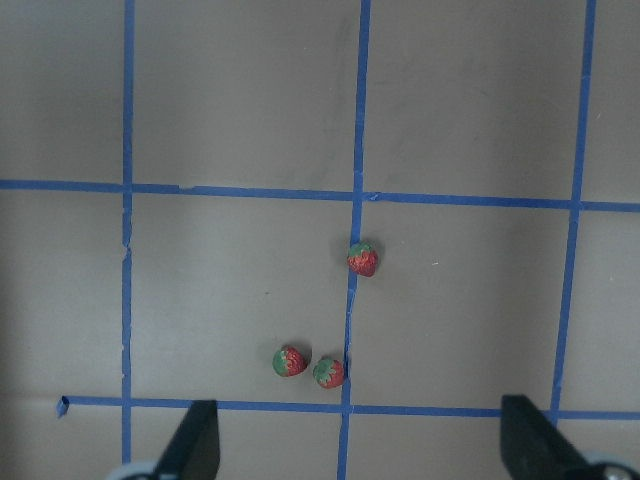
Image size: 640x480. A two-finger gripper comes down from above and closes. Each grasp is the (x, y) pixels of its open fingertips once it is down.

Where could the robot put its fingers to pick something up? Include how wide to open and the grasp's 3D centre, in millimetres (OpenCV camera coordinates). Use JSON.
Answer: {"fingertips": [[341, 273], [380, 243]], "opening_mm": 52, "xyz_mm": [42, 17, 492]}

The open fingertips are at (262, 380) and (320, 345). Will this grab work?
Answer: Yes

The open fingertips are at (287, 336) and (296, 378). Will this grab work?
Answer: Yes

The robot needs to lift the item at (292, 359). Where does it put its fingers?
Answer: [[281, 327], [299, 387]]

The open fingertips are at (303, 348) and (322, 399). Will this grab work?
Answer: No

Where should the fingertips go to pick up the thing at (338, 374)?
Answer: [[324, 343], [332, 395]]

